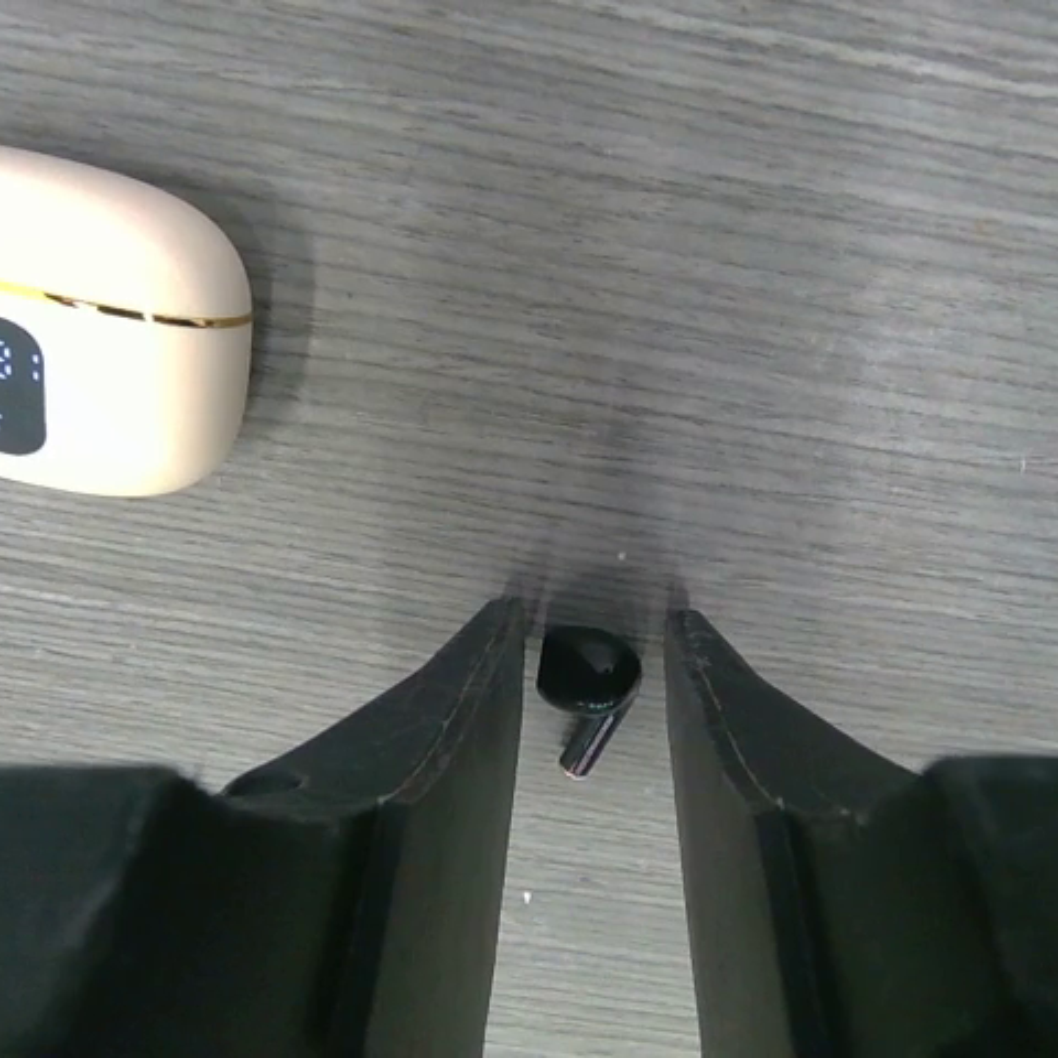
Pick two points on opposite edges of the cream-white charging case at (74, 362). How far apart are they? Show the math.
Physical size ≈ 4.3 cm
Opposite edges: (74, 164), (74, 490)
Size in pixels = 490 - 164 = 326 px
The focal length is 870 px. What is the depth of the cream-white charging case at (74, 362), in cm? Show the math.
Depth = focal length · physical size / size in pixels = 870 · 4.3 / 326 = 11.5 cm
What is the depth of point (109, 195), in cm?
10.8
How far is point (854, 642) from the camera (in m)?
0.152
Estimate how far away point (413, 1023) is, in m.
0.073
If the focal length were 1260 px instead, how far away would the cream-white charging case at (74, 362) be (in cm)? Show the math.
Depth = focal length · physical size / size in pixels = 1260 · 4.3 / 326 = 16.6 cm
